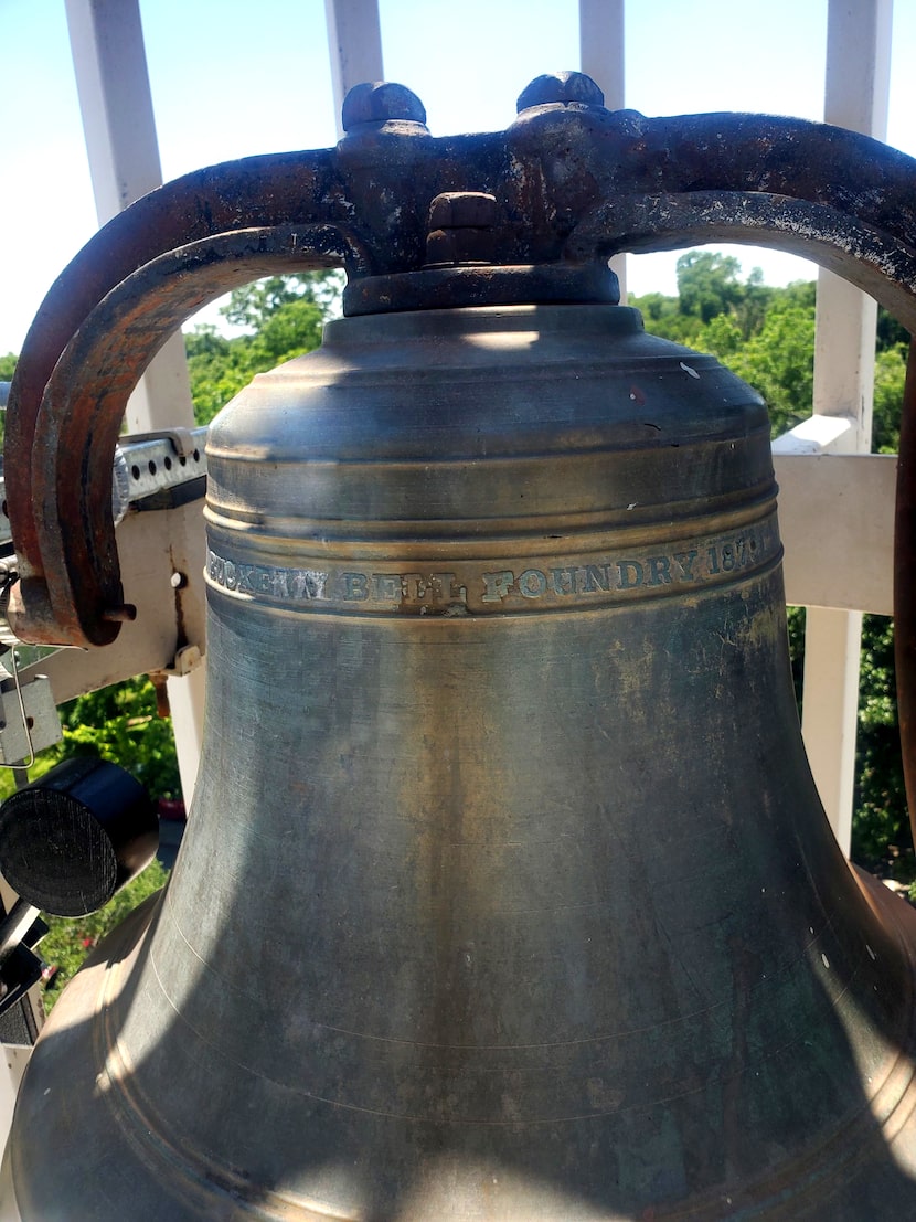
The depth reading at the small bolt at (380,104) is 1.07 metres.
